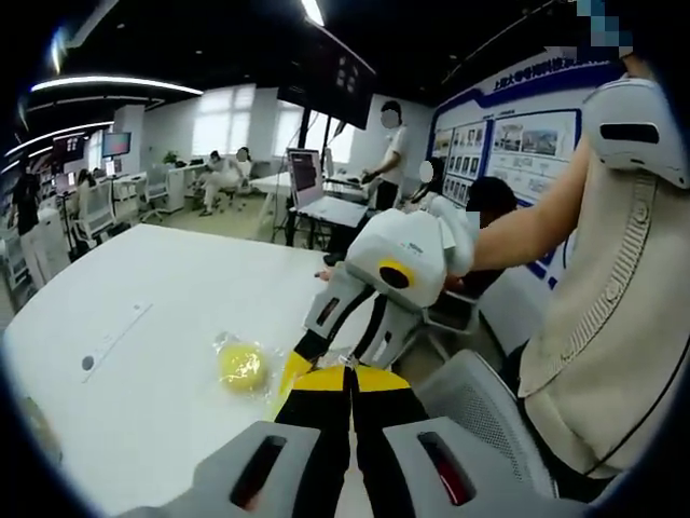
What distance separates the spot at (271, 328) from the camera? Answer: 44.4 centimeters.
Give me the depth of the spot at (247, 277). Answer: 59.3 centimeters.
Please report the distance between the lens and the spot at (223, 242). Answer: 76.3 centimeters.
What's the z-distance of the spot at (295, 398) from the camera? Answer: 7.4 centimeters.
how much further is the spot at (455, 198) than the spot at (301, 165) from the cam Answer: 182.0 centimeters.
